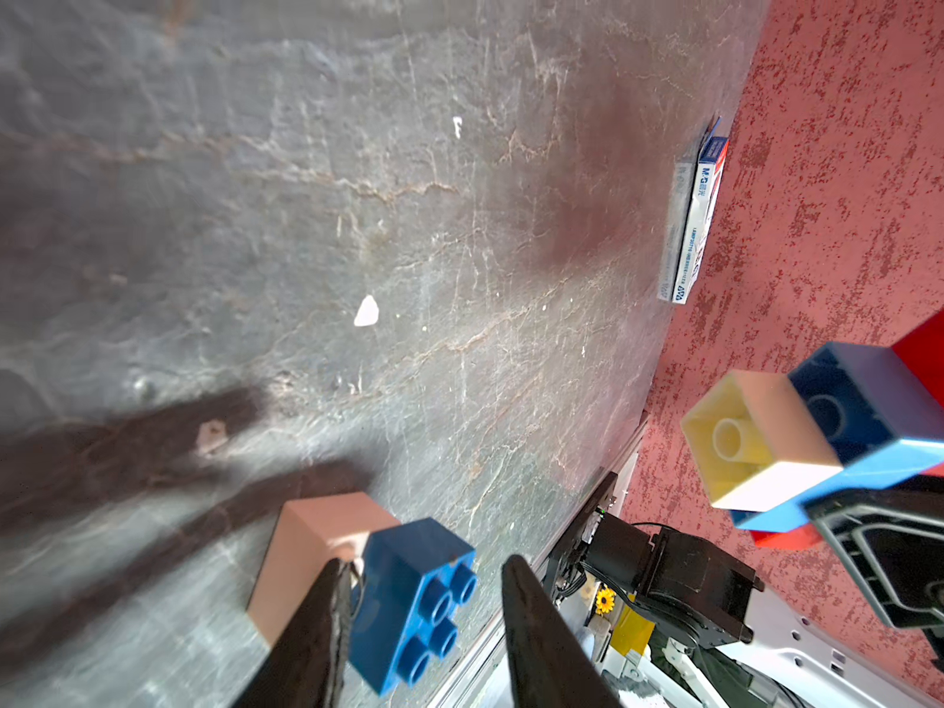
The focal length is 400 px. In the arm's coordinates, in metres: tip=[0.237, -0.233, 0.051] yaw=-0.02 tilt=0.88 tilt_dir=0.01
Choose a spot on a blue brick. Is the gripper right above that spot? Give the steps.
Blue brick: at (415, 603)
Where the gripper would land: (357, 522)
Offset right in the image ≈ 0.000 m
Offset up in the image ≈ -0.012 m
Image right, in the arm's axes = (cos(yaw), sin(yaw)) = (cos(-0.02), sin(-0.02)) = (1.000, -0.020)
Image up, in the arm's axes = (-sin(yaw), cos(yaw)) = (0.020, 1.000)
Move = offset right · image right + offset up · image up = 0.000 · (1.000, -0.020) + (-0.012) · (0.020, 1.000) = (0.000, -0.012) m
Target = tip + move = (0.237, -0.233) + (0.000, -0.012) = (0.237, -0.245) m
Distance to move = √(0.000² + (-0.012)²) = 0.012 m
Lined up (within 0.02 m)? 0.012 < 0.02, so yes
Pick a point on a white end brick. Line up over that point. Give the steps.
White end brick: at (751, 447)
Where the gripper would land: (357, 522)
Offset right in the image ≈ 0.090 m
Offset up in the image ≈ 0.009 m
Image right, in the arm's axes = (cos(yaw), sin(yaw)) = (cos(-0.02), sin(-0.02)) = (1.000, -0.020)
Image up, in the arm's axes = (-sin(yaw), cos(yaw)) = (0.020, 1.000)
Move = offset right · image right + offset up · image up = 0.090 · (1.000, -0.020) + 0.009 · (0.020, 1.000) = (0.090, 0.007) m
Target = tip + move = (0.237, -0.233) + (0.090, 0.007) = (0.327, -0.226) m
Distance to move = √(0.090² + 0.007²) = 0.090 m
Already lined up (within 0.02 m)? 0.090 ≥ 0.02, so no
